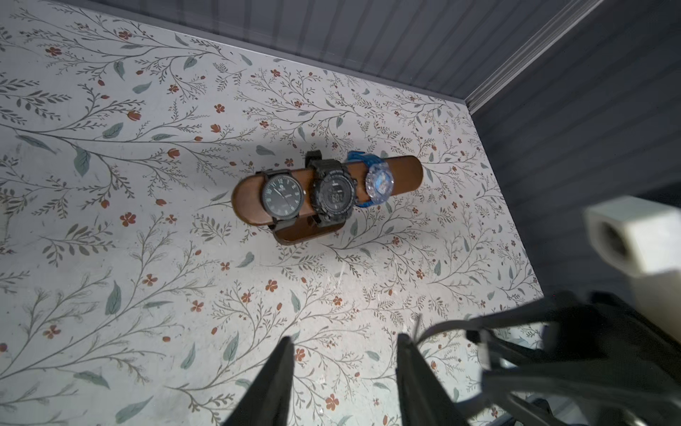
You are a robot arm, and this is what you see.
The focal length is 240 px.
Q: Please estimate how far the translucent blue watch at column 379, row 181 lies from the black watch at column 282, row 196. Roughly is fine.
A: 11 cm.
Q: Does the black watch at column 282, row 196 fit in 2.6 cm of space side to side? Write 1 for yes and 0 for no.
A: 0
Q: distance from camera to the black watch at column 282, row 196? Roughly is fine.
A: 22 cm.
